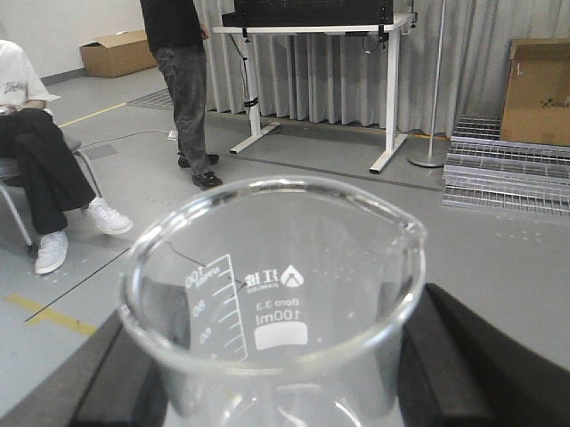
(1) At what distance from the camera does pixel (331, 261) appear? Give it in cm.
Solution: approx. 12.5 cm
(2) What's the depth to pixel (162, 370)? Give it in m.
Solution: approx. 0.094 m
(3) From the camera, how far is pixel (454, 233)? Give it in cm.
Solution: approx. 203.5 cm
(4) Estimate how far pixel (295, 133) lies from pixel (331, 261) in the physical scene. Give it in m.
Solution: approx. 3.304 m
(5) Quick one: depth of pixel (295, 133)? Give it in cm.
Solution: approx. 338.7 cm
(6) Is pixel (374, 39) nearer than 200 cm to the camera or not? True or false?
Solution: false
